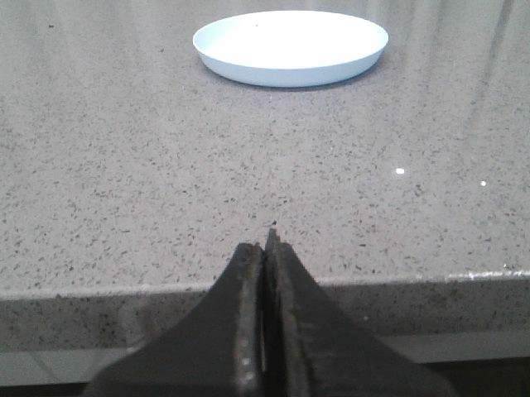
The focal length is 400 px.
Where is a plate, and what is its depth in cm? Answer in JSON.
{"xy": [271, 49], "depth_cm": 43.0}
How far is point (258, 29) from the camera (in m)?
0.459
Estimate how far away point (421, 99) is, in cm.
31.5
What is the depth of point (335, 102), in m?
0.317
